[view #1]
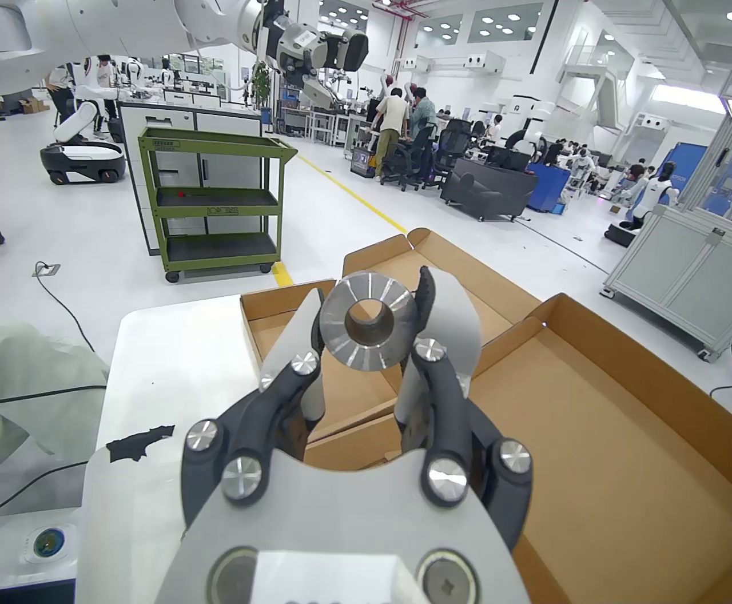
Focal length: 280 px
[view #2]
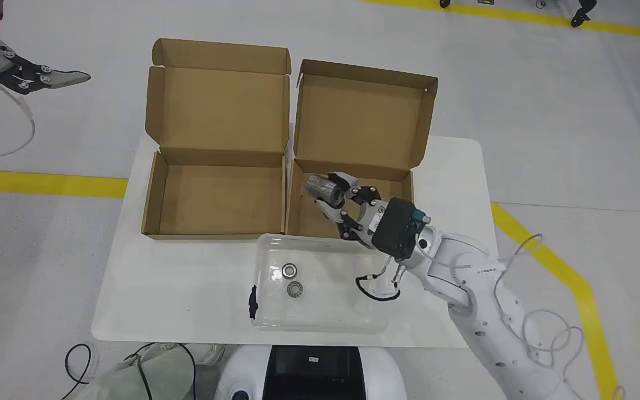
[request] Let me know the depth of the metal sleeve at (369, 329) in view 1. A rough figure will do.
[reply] 0.1 meters
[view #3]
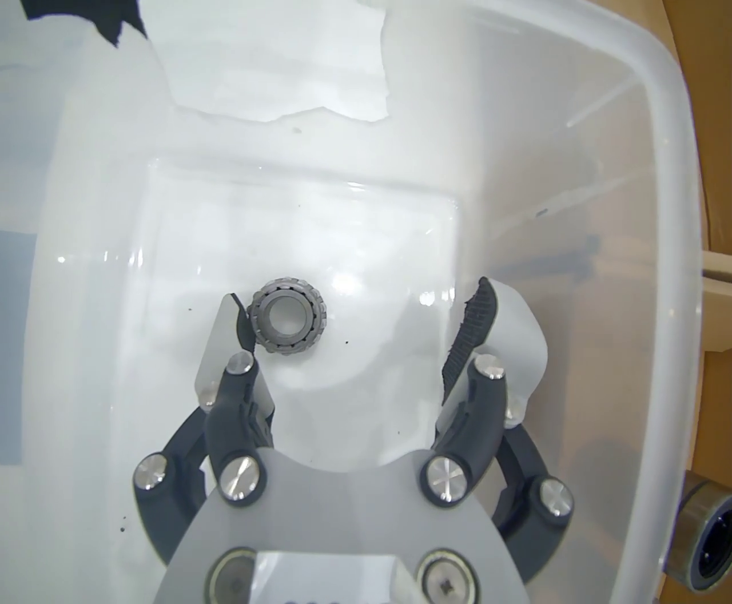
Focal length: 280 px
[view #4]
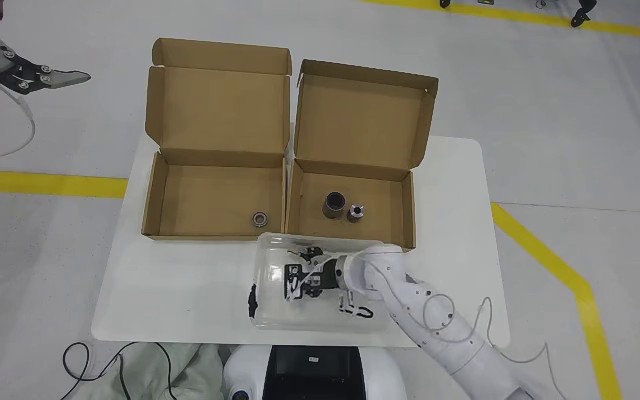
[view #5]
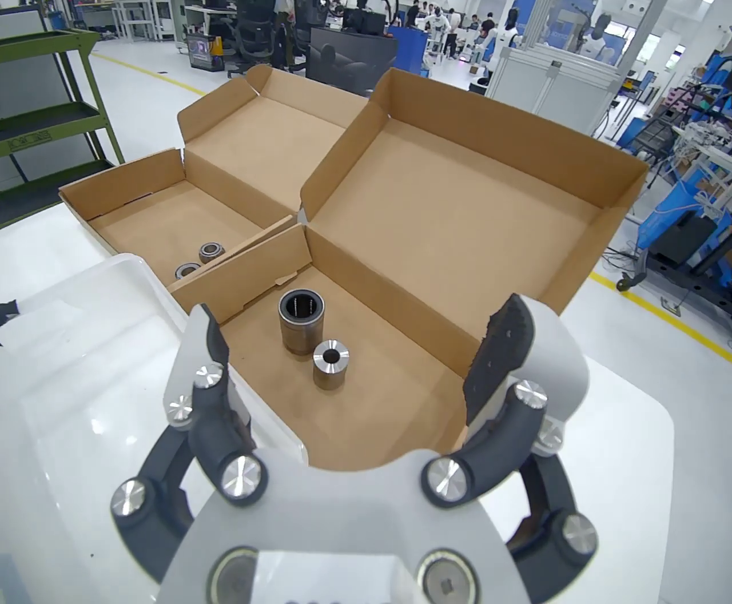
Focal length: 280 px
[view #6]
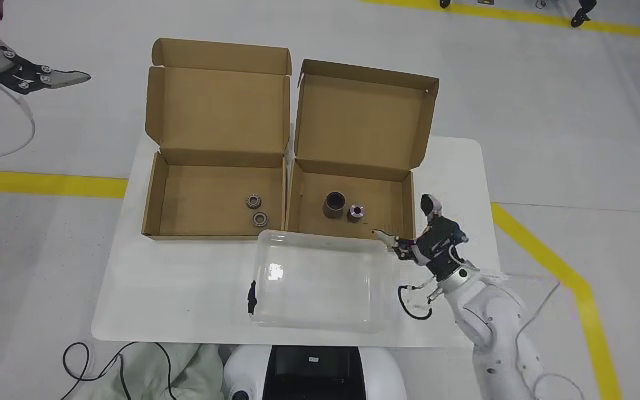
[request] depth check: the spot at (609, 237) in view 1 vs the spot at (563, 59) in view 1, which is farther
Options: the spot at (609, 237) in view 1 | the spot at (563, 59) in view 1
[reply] the spot at (563, 59) in view 1
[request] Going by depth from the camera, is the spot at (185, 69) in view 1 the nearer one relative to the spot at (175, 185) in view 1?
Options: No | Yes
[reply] No
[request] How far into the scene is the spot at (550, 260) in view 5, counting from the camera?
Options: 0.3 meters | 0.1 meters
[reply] 0.3 meters
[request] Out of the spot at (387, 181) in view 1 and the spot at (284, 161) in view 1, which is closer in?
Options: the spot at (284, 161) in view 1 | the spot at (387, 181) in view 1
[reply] the spot at (284, 161) in view 1
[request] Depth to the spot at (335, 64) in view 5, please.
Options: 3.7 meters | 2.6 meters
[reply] 2.6 meters
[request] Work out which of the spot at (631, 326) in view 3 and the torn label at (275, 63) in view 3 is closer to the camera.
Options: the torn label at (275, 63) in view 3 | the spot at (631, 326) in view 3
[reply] the spot at (631, 326) in view 3
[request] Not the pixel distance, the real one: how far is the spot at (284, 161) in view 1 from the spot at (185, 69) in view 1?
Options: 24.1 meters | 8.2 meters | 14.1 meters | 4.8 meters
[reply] 4.8 meters
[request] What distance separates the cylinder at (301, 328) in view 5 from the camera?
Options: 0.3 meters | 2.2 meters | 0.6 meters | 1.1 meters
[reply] 0.3 meters
